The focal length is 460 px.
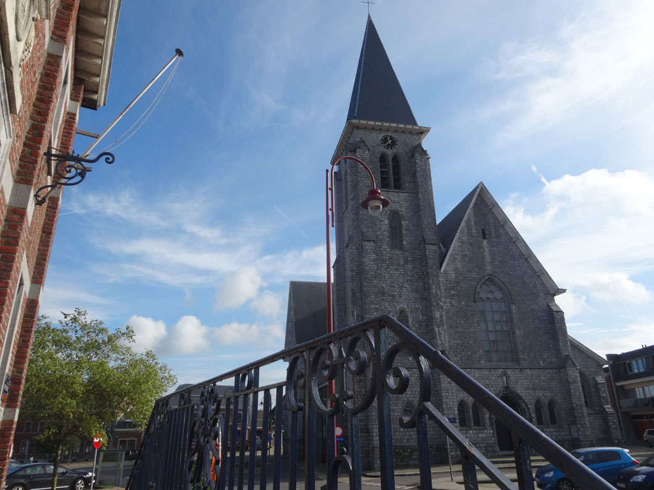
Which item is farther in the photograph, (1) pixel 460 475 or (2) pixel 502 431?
(2) pixel 502 431

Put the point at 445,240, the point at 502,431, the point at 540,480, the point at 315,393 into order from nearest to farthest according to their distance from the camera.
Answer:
the point at 315,393
the point at 540,480
the point at 502,431
the point at 445,240

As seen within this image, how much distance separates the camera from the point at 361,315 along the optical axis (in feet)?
79.8

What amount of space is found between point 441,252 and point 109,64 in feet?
72.9

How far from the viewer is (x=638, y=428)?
3991cm

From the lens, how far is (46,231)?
8156 millimetres

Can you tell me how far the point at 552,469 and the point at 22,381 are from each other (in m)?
11.7

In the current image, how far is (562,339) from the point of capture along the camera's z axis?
25.3 m

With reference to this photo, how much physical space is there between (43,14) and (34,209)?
2.64 meters

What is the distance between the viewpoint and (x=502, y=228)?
27922mm

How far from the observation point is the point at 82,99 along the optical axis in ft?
31.0

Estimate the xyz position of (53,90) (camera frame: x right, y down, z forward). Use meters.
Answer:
(-3.29, -1.87, 5.55)

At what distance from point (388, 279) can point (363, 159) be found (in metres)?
7.51

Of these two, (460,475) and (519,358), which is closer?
(460,475)

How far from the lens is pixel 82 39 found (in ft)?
25.2

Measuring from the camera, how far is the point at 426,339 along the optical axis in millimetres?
24453

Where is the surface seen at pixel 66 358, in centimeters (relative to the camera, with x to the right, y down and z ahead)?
(-1186, 518, 2095)

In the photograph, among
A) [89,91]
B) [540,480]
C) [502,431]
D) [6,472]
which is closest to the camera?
[6,472]

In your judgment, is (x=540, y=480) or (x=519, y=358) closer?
(x=540, y=480)

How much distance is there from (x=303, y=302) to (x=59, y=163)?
32.8 meters

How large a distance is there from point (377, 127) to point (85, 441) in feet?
165

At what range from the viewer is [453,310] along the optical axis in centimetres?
2495

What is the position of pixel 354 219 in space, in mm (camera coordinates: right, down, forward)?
(1553, -1480, 26375)
